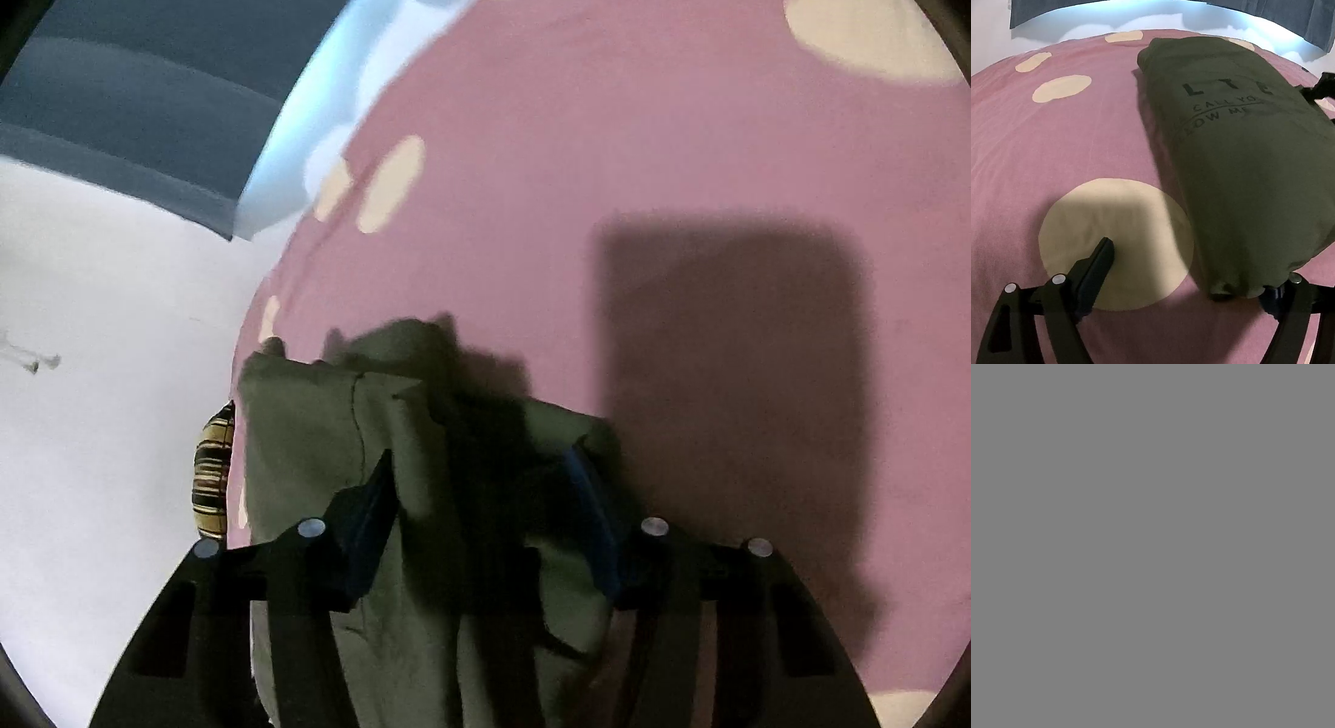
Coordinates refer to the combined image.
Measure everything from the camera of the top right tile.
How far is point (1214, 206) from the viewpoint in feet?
0.326

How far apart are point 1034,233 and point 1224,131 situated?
0.152 metres

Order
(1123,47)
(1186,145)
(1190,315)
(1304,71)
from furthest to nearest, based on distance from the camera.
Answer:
(1304,71), (1123,47), (1186,145), (1190,315)

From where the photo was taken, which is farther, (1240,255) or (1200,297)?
(1200,297)

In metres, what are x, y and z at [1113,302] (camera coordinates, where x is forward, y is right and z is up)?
(0.101, -0.027, -0.073)

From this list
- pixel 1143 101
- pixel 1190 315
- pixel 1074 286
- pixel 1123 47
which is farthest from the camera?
pixel 1123 47

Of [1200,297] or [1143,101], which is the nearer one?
[1200,297]

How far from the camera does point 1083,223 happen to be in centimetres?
13.0

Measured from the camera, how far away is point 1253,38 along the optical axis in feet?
2.200

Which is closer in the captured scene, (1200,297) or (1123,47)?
(1200,297)

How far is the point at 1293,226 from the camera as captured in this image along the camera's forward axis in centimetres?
7.4

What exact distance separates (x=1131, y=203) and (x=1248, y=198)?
8.3 cm

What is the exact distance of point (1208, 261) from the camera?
0.309 ft

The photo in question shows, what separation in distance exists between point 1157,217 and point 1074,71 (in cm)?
31.3

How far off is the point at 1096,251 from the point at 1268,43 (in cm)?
115.3

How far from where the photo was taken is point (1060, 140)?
180 mm

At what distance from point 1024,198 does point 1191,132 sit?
0.477 ft

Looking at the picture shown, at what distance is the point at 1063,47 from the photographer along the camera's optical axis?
413 millimetres

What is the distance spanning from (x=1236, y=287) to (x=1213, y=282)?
13 millimetres

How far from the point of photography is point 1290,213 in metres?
0.076

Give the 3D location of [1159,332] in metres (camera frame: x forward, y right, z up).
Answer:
(0.090, 0.001, -0.089)

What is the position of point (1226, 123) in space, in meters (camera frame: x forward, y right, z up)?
(0.114, 0.046, 0.038)

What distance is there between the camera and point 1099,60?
0.322m
